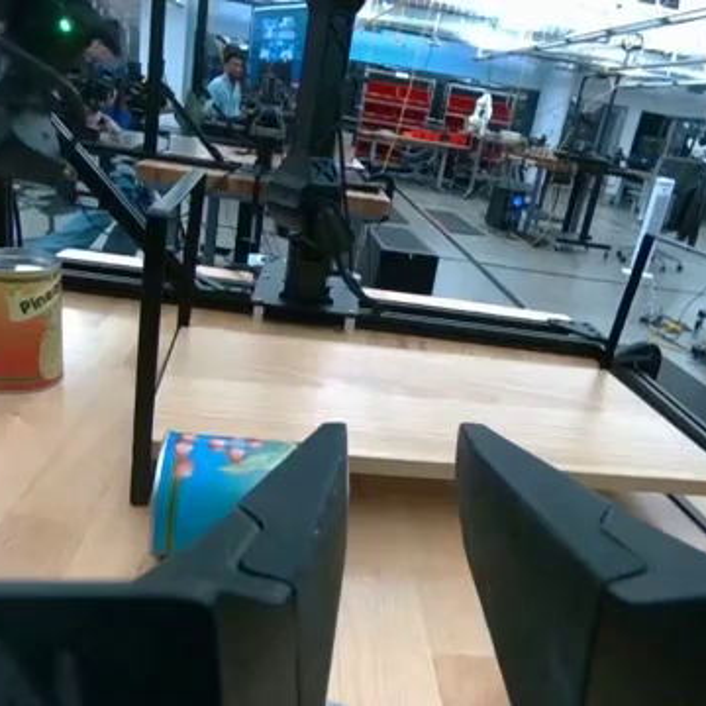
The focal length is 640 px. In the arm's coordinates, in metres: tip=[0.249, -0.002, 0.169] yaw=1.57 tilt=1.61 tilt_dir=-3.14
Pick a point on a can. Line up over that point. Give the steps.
Can: pixel (10, 273)
Spot straight below the gripper: below the image
Offset right in the image ≈ -0.249 m
Offset up in the image ≈ 0.355 m
Image right, in the arm's axes = (cos(yaw), sin(yaw)) = (cos(1.57), sin(1.57)) = (0.001, 1.000)
Image up, in the arm's axes = (-sin(yaw), cos(yaw)) = (-1.000, 0.001)
Move = offset right × image right + offset up × image up = -0.249 × (0.001, 1.000) + 0.355 × (-1.000, 0.001) = (-0.355, -0.249) m
New position = tip + move = (0.249, -0.002) + (-0.355, -0.249) = (-0.106, -0.251) m
Length of the move = √((-0.355)² + (-0.249)²) = 0.434 m
Lined up before the move (within 0.02 m)? 0.434 ≥ 0.02, so no
